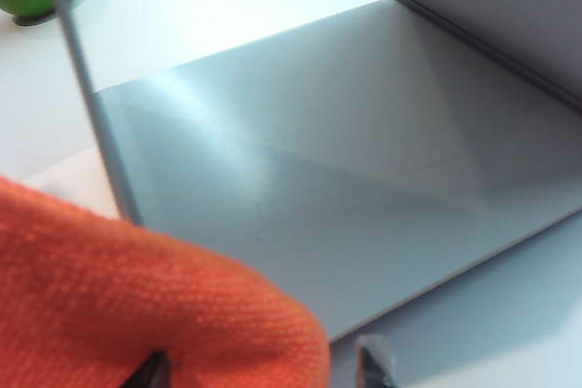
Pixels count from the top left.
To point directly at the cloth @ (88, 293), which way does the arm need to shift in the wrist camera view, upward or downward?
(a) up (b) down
a
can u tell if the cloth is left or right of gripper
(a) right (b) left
b
